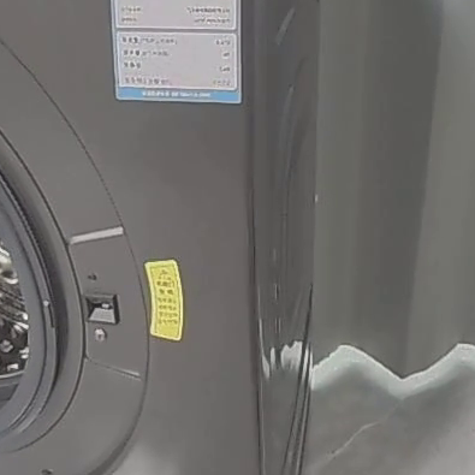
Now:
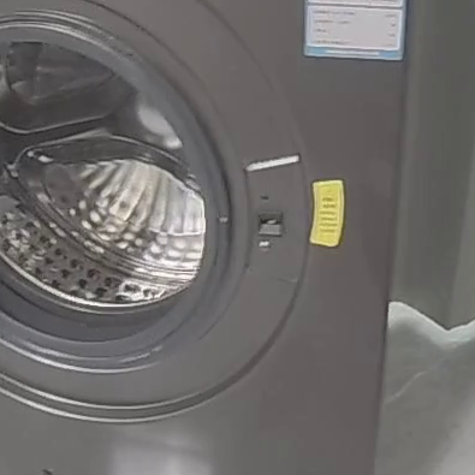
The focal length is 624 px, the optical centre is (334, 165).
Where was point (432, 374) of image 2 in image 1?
[380, 427]
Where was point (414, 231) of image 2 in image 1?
[356, 270]
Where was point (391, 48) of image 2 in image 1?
[225, 87]
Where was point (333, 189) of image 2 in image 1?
[168, 271]
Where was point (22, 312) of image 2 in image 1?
out of view
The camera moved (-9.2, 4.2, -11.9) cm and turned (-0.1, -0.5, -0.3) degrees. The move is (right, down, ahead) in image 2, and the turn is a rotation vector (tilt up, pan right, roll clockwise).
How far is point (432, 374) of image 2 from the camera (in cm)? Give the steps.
Same point in image 1: (380, 427)
Lens distortion: too large to triangulate
Depth ~ 103.2 cm
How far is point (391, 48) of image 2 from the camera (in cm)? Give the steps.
Same point in image 1: (225, 87)
Lens distortion: small
Corrected for the turn = (225, 87) rotated by (0.1, 0.5, 0.3) degrees = (231, 85)
Shift in x = 231 - 391 = -160 px
Pixels from centre = 231 - 334 = -103 px
Depth = (focal length * move right - pixels from centre * move ahead) / shift = (624 * (-9.2) - (-103) * (-11.9)) / (-160) = (-5740.8 - 1225.7) / (-160) = -6966.5 / (-160) = 43.5 cm
